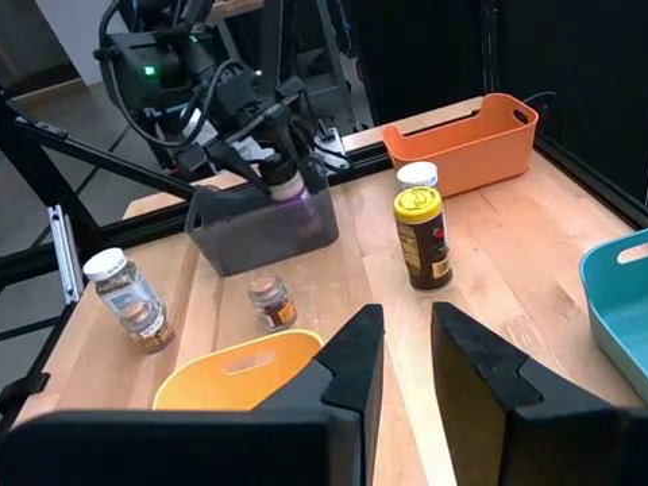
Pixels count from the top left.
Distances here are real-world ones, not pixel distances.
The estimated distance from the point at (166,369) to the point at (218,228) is 17 cm.
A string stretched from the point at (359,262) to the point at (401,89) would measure 109 cm.
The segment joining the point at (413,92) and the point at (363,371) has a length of 151 cm.
